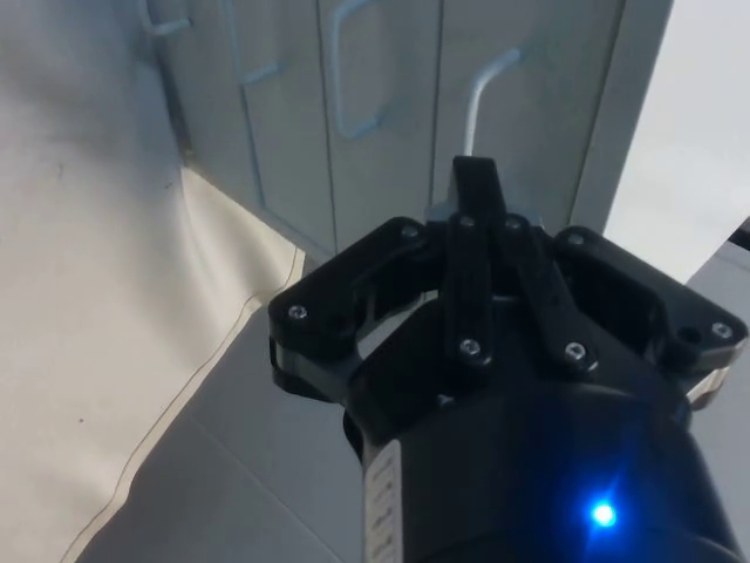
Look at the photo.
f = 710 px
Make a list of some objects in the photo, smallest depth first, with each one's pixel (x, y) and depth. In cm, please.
- gray drawer cabinet: [328, 121]; 39.2 cm
- beige fabric curtain: [125, 276]; 57.5 cm

